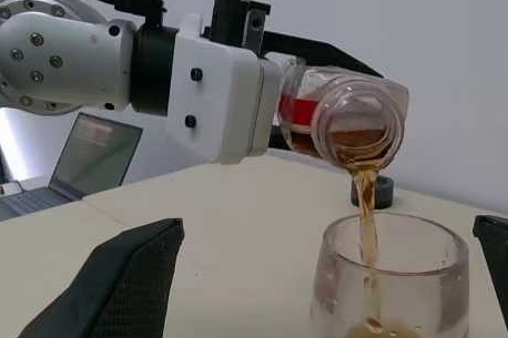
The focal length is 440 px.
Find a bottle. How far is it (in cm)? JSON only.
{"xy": [342, 118], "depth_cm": 16.7}
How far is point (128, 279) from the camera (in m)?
0.070
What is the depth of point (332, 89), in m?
0.171
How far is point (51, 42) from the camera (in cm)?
20.5
